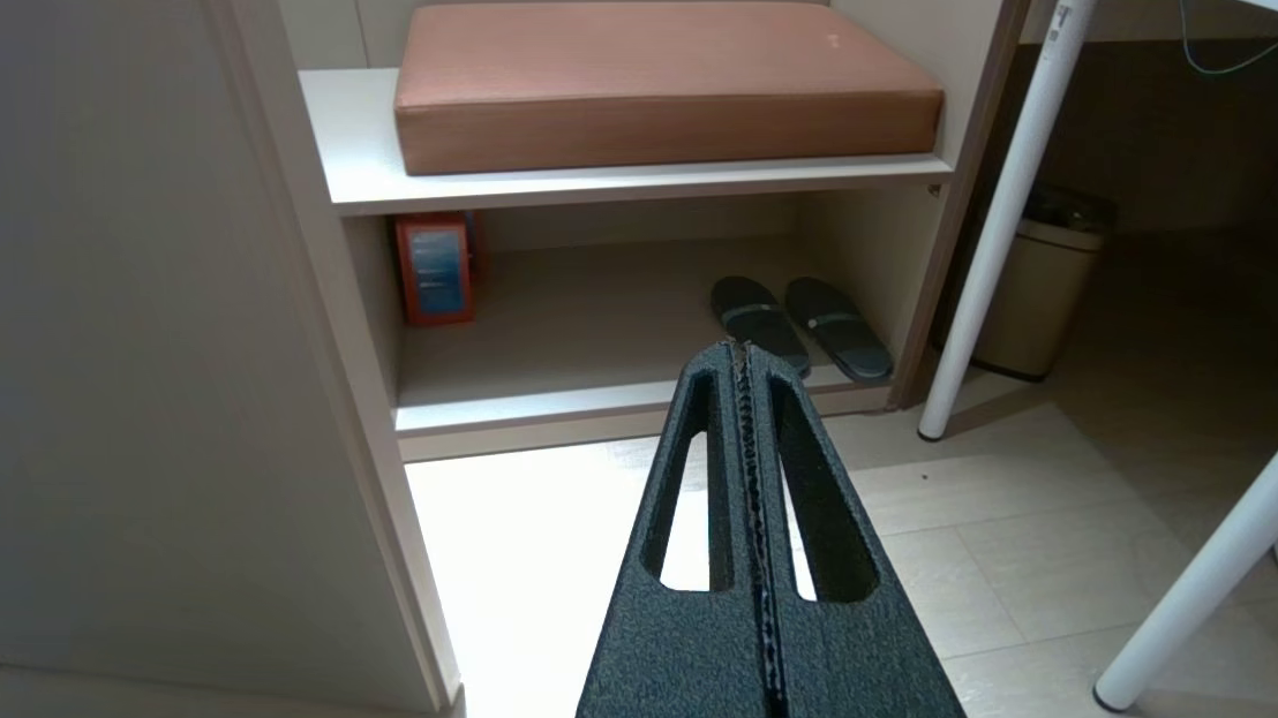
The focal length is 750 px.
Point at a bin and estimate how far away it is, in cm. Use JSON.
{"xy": [1068, 219], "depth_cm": 121.1}
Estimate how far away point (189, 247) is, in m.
0.465
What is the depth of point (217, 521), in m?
0.638
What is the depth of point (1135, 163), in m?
1.722
